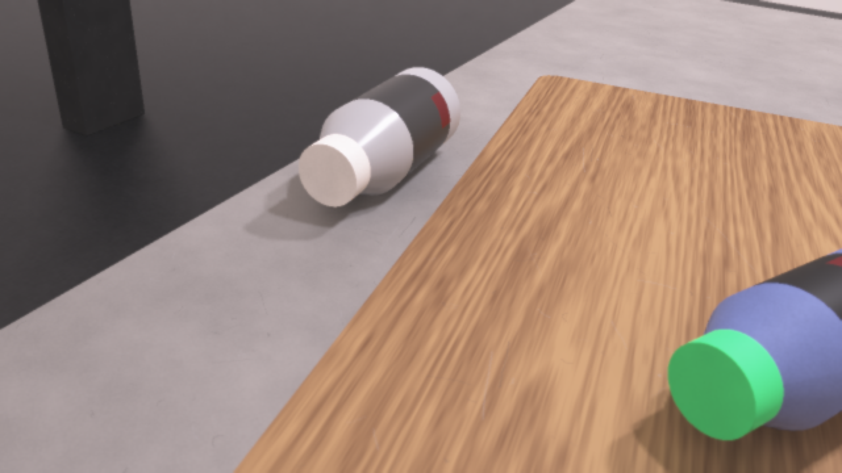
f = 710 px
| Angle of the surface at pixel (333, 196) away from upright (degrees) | 0 |
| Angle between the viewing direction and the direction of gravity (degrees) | 59 |
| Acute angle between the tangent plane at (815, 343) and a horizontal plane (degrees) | 44 |
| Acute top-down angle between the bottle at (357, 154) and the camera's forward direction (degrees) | 22 |
